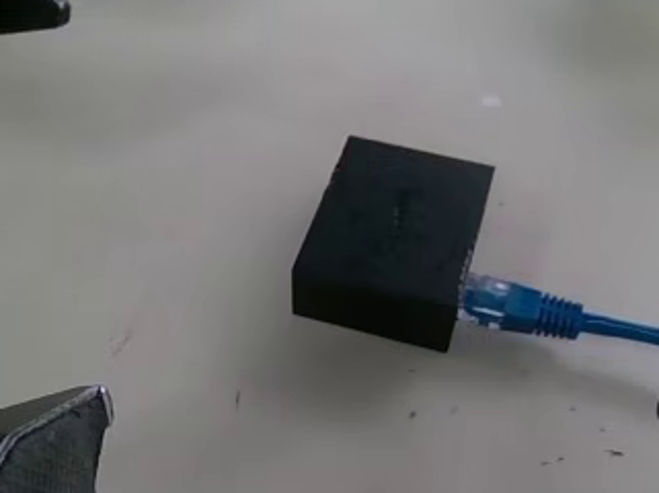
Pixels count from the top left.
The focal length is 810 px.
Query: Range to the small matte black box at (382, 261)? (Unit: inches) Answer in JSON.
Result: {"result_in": 7.9}
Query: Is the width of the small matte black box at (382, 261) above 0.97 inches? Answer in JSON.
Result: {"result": true}
